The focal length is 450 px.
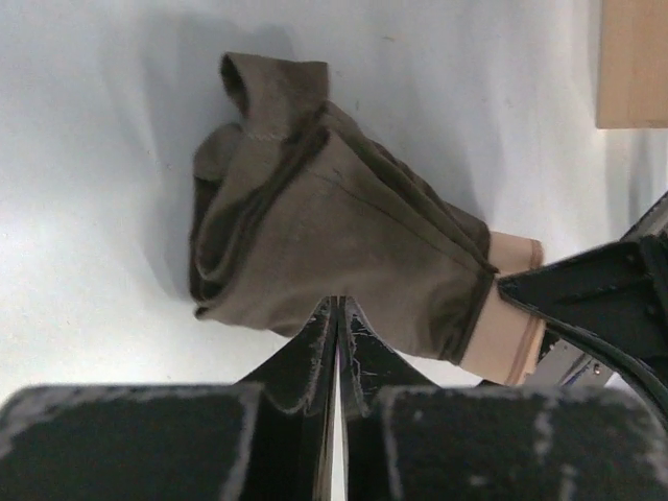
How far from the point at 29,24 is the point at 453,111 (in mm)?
200

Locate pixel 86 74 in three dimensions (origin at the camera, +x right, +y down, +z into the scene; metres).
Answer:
(-0.080, -0.057, 0.146)

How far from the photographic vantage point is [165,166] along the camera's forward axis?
0.545 feet

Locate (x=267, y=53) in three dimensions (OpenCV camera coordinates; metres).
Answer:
(-0.027, -0.079, 0.181)

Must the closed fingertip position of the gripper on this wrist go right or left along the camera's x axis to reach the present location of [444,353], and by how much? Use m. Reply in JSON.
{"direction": "right", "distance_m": 0.065}

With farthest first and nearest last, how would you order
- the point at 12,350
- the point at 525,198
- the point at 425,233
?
the point at 525,198 > the point at 425,233 > the point at 12,350

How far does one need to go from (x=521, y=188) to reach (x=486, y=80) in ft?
0.275

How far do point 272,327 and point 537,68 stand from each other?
245mm

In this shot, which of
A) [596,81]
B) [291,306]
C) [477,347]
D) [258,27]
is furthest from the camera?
[596,81]

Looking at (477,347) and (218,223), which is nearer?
(218,223)

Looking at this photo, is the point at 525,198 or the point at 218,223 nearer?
the point at 218,223

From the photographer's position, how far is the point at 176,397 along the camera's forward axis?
34mm

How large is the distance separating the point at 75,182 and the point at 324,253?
0.331 feet

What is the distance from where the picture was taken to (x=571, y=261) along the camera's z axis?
25.4cm

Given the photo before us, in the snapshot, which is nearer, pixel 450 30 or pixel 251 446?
pixel 251 446

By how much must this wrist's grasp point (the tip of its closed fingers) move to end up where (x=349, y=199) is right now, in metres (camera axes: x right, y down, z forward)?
(0.006, -0.042, 0.057)

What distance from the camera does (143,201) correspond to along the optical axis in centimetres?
16.4

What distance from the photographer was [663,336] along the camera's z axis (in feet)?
0.721

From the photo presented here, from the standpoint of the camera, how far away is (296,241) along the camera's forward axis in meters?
0.194

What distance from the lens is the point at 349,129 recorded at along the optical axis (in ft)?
0.660

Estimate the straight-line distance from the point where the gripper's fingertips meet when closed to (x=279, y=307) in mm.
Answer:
56

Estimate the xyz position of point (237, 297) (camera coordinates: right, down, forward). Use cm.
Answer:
(-3.9, 1.9, 18.2)

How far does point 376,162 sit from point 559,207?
8.38 inches

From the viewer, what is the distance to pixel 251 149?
0.176 metres

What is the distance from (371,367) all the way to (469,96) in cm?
21.9

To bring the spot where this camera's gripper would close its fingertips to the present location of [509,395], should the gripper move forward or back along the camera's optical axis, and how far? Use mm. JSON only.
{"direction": "back", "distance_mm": 115}

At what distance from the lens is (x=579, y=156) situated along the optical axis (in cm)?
35.7
